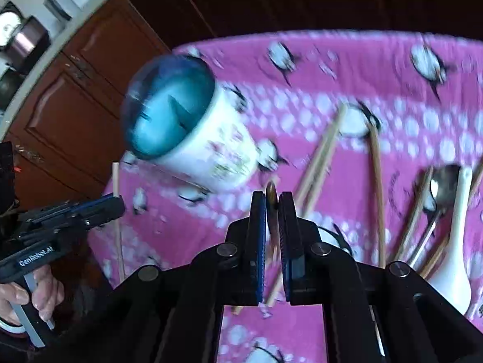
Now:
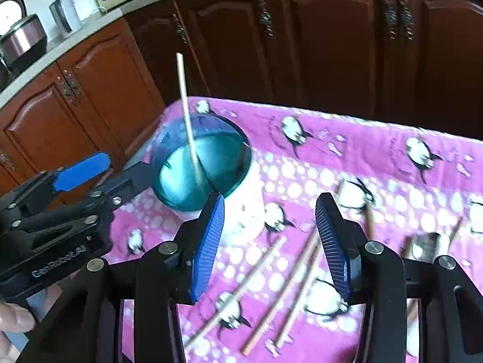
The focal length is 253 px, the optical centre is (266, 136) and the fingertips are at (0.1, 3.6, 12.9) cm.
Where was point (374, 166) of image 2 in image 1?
[376, 84]
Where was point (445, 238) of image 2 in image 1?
[468, 172]
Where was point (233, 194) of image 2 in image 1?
[201, 133]
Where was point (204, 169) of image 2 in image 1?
[179, 113]
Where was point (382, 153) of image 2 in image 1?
[384, 69]
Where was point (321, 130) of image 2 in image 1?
[311, 51]
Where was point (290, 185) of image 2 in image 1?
[283, 117]
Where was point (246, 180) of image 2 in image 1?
[209, 115]
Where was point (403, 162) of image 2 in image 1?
[410, 77]
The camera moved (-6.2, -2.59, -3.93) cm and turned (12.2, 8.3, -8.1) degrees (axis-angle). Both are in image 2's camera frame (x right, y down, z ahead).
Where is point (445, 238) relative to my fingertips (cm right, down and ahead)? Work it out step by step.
Same point in image 1: (468, 172)
Lens distortion: too large to triangulate
Estimated depth ≈ 22.0 cm
Right of the camera ≈ 20.6 cm
Down from the camera ≈ 11.7 cm
Offset = (right, down, depth) - fingertips = (20.6, 11.7, 22.0) - (0.1, 3.6, 12.9) = (20.5, 8.1, 9.1) cm
Would closing now pinch that exact spot? no
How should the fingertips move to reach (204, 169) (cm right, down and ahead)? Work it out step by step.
Same point in image 1: (179, 113)
Lens distortion: small
Corrected for the turn = (179, 113) rotated by (-12.2, -8.3, 8.1) degrees = (136, 152)
Shift in x = 136 - 204 = -68 px
Pixels from centre = 136 - 266 = -130 px
Depth = (focal length * move right - pixels from centre * move ahead) / shift = (253 * (-6.2) - (-130) * (-3.93)) / (-68) = (-1568.6 - 510.9) / (-68) = -2079.5 / (-68) = 30.6 cm
Right of the camera ≈ -7.7 cm
Down from the camera ≈ 4.1 cm
Offset = (right, down, depth) - fingertips = (-7.7, 4.1, 30.6) - (0.1, 3.6, 12.9) = (-7.8, 0.5, 17.7) cm
Would closing now pinch that exact spot? no
